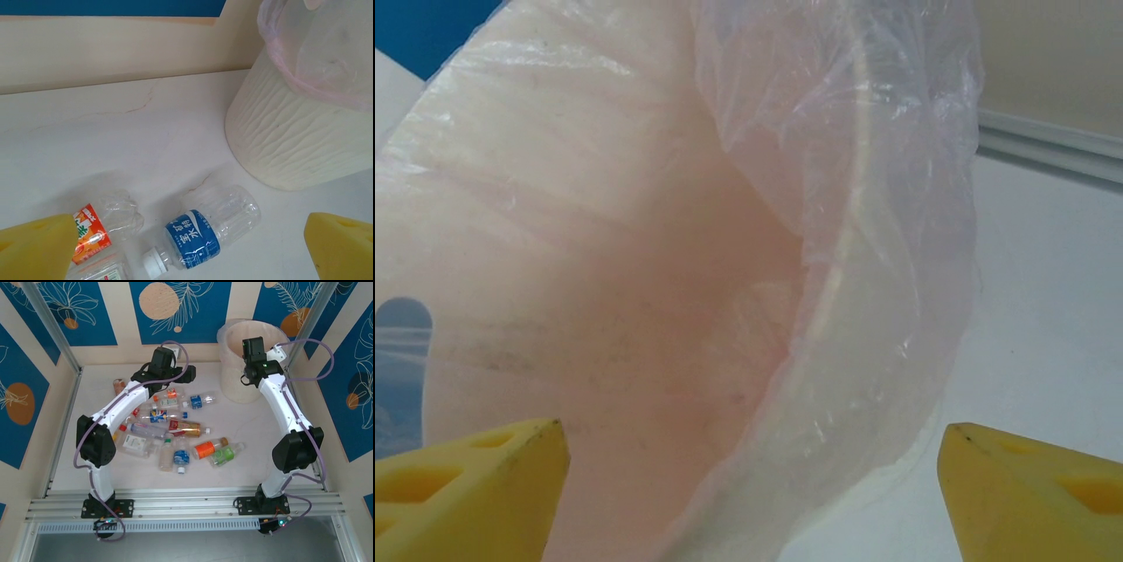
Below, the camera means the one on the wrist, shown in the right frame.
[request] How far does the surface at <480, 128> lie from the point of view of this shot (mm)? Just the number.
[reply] 259
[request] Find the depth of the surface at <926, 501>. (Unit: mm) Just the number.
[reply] 321
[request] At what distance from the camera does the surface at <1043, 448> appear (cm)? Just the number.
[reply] 7.8
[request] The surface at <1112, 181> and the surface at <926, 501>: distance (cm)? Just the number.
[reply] 28.0
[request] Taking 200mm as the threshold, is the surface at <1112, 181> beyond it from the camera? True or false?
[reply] True.
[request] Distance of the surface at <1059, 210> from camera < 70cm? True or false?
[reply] True.
